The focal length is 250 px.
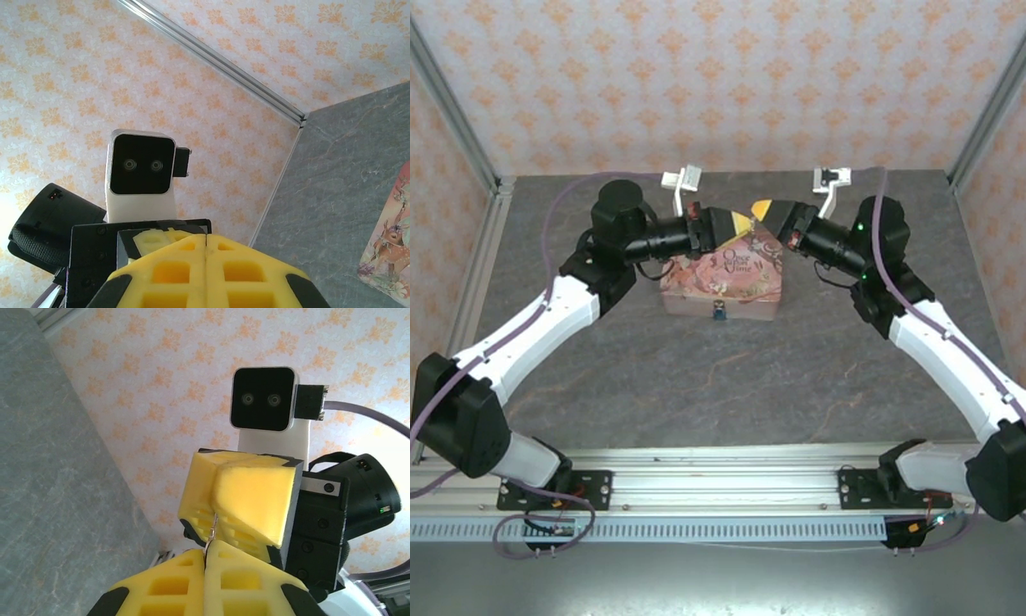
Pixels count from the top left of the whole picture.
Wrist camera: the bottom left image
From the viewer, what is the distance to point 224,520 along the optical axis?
98mm

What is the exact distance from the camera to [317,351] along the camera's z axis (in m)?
0.580

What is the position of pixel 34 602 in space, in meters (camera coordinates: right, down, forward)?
(-0.245, 0.204, 0.364)

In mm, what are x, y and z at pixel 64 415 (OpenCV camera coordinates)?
(-321, -112, 585)

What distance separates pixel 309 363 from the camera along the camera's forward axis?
58.9cm

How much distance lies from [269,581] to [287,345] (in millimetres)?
634

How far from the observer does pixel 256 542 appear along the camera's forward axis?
10.5 centimetres

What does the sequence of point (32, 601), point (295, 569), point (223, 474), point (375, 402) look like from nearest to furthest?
point (223, 474), point (295, 569), point (32, 601), point (375, 402)

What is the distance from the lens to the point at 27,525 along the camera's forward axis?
0.401 meters

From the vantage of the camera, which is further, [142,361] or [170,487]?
[170,487]

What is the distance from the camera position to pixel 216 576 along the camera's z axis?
6.8cm

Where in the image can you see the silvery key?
(212, 531)

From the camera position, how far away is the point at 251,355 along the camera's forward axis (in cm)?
60.8

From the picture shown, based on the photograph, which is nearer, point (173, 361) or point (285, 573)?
point (285, 573)

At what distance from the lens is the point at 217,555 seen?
0.268ft

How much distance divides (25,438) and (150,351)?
0.360 metres

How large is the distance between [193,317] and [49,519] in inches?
21.34

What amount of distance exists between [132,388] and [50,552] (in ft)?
1.449
